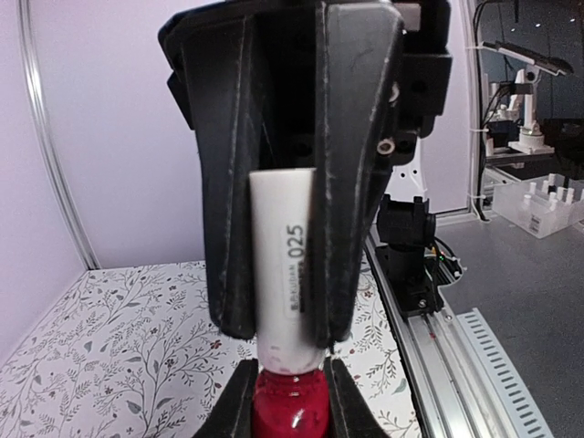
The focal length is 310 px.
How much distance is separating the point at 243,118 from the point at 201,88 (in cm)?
1.6

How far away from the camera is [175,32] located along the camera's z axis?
78mm

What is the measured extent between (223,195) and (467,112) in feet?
2.304

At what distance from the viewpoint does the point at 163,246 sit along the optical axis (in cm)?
73.7

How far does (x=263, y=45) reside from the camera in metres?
0.079

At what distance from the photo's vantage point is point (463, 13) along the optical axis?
0.490m

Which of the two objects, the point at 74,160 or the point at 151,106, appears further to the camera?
the point at 74,160

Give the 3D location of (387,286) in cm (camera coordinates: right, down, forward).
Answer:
(16.3, 11.8, 49.0)

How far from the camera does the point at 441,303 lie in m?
0.415

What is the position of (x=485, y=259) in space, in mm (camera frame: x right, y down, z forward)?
(363, 82, 491)

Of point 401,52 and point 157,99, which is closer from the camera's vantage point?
point 401,52

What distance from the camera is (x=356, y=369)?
13.77 inches

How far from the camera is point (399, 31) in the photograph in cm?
6.5

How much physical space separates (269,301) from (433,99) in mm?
88

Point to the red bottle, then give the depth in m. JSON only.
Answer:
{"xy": [289, 409], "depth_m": 0.061}

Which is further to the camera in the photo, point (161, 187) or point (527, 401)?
point (161, 187)

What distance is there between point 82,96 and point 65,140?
126 mm

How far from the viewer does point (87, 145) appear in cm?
63.6
